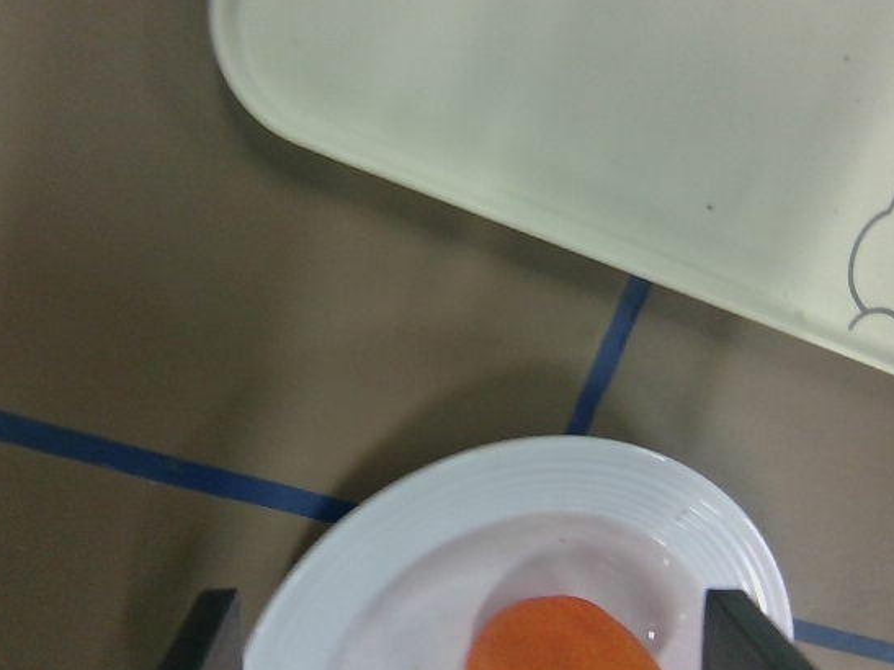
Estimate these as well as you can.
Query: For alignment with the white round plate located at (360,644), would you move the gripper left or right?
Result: left
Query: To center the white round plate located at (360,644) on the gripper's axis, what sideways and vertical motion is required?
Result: 3.0 cm left; 6.5 cm down
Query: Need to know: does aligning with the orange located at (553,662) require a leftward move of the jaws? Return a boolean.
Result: False
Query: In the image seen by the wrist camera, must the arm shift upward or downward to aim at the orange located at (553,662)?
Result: down
